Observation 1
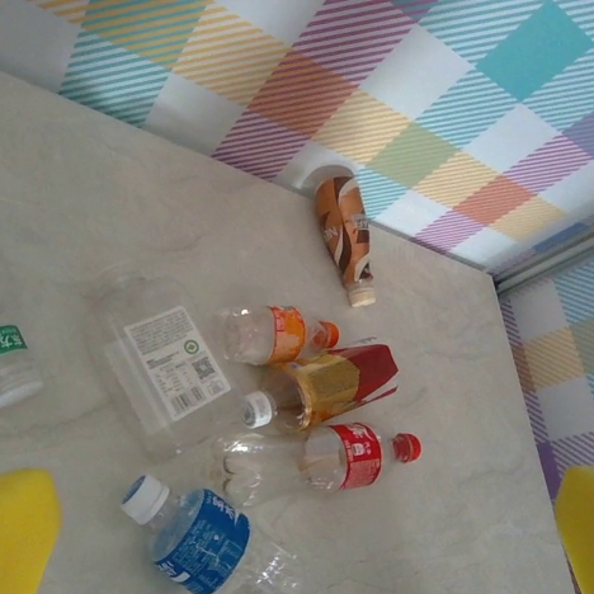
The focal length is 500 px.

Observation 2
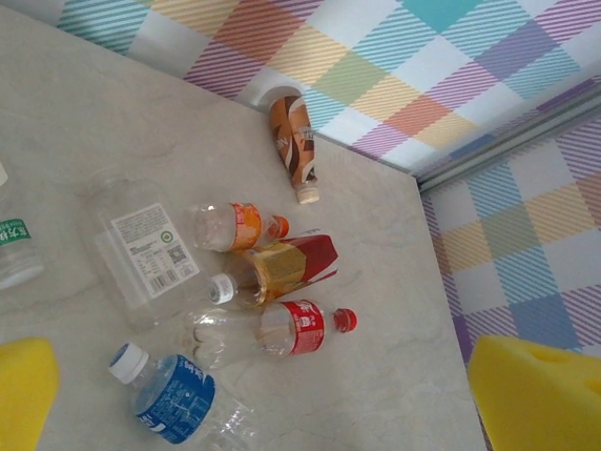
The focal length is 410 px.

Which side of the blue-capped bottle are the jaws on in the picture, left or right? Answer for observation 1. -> right
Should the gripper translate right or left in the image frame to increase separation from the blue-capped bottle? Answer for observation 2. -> right
